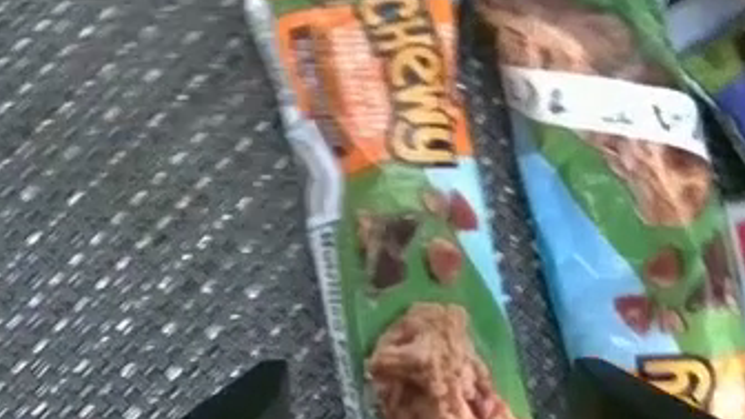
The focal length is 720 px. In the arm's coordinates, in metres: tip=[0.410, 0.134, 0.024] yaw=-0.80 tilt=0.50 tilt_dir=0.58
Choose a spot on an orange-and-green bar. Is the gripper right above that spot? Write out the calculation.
Orange-and-green bar: pixel (415, 342)
Spot straight below the gripper: (418, 383)
Offset right in the picture: about 0.000 m
Offset up in the picture: about 0.007 m
Picture right, in the arm's axes = (cos(yaw), sin(yaw)) = (cos(-0.80), sin(-0.80)) = (0.697, -0.717)
Picture up, in the arm's axes = (-sin(yaw), cos(yaw)) = (0.717, 0.697)
Move = offset right * picture right + offset up * picture up = 0.000 * (0.697, -0.717) + 0.007 * (0.717, 0.697) = (0.005, 0.005) m
Target = tip + move = (0.410, 0.134) + (0.005, 0.005) = (0.415, 0.139) m
Length of the move = sqrt(0.005^2 + 0.005^2) = 0.007 m
Lined up (within 0.02 m)? 0.007 < 0.02, so yes
